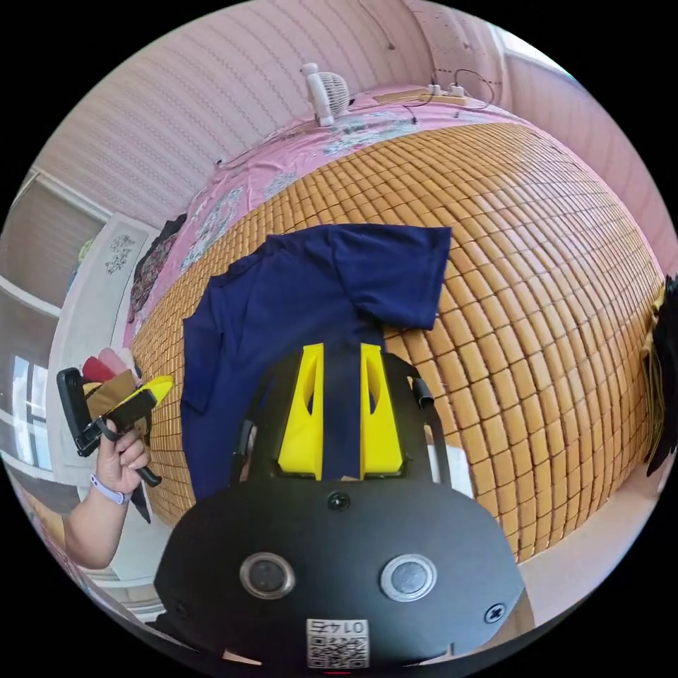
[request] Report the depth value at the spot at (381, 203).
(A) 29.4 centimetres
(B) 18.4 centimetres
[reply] A
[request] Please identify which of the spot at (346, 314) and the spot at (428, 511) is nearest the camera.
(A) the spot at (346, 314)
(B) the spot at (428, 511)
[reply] B
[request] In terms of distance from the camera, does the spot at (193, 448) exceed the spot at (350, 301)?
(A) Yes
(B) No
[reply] A
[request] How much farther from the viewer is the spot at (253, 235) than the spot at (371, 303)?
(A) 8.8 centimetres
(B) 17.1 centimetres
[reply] B
